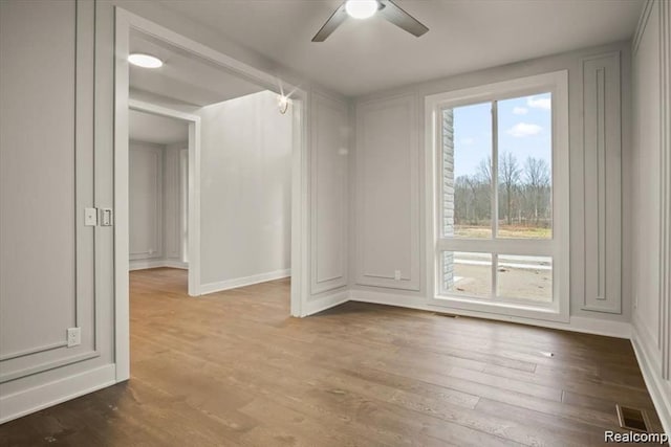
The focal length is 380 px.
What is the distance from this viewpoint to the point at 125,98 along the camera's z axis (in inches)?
99.7

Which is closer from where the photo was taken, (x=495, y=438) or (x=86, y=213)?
(x=495, y=438)

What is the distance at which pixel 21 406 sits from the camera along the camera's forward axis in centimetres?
205

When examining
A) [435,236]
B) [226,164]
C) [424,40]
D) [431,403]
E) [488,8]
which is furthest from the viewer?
[226,164]

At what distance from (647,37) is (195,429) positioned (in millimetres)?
3831

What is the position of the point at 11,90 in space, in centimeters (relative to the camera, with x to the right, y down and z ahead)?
(-175, -72, 202)

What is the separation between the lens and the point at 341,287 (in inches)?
191

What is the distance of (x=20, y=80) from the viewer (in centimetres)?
206

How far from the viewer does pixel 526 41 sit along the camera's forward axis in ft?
11.1

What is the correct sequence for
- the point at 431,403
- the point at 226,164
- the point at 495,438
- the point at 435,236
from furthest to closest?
the point at 226,164, the point at 435,236, the point at 431,403, the point at 495,438

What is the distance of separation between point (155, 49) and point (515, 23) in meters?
3.16

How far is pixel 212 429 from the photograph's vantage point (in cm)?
193

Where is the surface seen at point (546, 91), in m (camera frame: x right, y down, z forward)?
(2.15, -1.35, 3.83)

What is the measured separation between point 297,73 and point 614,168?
322cm

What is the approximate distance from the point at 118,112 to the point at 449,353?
298 centimetres

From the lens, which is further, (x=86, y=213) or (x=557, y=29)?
(x=557, y=29)

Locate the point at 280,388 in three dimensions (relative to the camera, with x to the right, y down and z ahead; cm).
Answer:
(-35, 106, 239)

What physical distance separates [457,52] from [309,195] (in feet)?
6.84

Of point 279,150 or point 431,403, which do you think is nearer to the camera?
point 431,403

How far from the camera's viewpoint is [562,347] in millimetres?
3143

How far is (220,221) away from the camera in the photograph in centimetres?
579

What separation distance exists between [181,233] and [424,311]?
6.06 meters

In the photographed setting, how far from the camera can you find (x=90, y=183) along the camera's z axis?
2.34m
